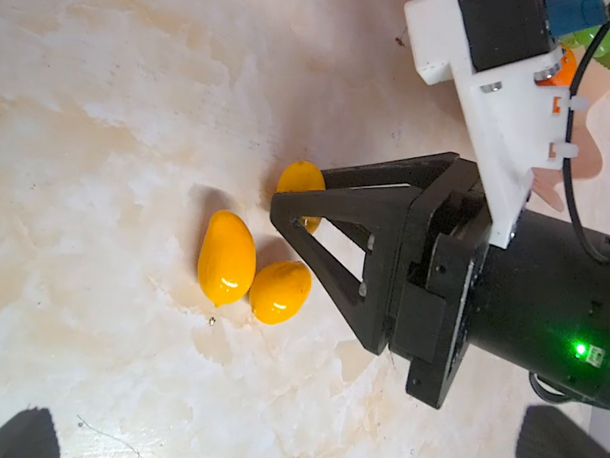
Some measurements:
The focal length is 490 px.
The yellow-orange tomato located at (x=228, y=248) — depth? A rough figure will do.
The yellow-orange tomato located at (x=228, y=248) sits about 8 in away.

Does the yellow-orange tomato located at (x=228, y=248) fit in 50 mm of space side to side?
yes

